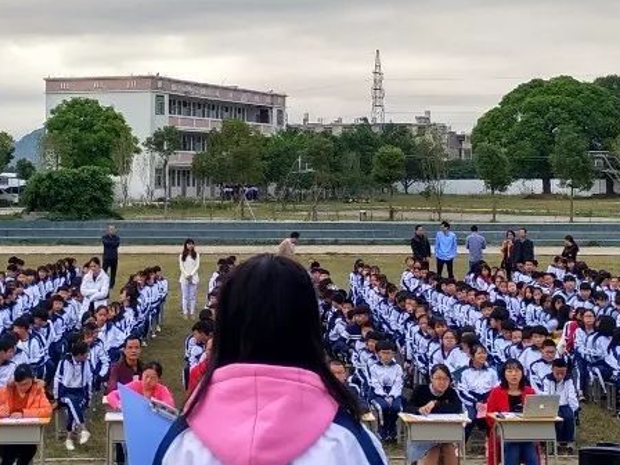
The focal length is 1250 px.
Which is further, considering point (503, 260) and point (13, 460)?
point (503, 260)

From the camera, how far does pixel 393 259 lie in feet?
129

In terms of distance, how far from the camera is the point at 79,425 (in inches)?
559

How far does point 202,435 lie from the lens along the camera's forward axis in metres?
3.01

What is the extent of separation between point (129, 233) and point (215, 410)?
42755 mm

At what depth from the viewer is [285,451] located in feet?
9.66

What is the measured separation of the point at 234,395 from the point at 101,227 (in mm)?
43275

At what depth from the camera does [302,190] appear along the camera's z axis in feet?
253

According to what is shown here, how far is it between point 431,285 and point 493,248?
1893 centimetres

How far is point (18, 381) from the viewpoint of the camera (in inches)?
434

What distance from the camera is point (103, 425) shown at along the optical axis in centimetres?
1512

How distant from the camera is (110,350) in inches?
624

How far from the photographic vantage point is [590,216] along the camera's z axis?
5471cm

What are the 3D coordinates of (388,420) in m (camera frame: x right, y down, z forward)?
(0.85, 2.04, 13.99)

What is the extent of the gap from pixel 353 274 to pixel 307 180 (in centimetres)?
5197

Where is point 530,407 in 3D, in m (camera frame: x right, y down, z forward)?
(1.99, 1.57, 11.54)

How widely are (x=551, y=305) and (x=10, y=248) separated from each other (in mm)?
27401

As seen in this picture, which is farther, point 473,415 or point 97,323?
point 97,323

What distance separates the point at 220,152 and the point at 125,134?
482 inches

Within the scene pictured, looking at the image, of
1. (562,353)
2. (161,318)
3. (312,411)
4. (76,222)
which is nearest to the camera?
(312,411)

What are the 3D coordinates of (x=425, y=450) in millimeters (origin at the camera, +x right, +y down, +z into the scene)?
(1009, 1902, 11240)

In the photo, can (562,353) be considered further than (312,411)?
Yes

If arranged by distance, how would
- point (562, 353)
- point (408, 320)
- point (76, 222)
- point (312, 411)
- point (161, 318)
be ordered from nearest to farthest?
1. point (312, 411)
2. point (562, 353)
3. point (408, 320)
4. point (161, 318)
5. point (76, 222)
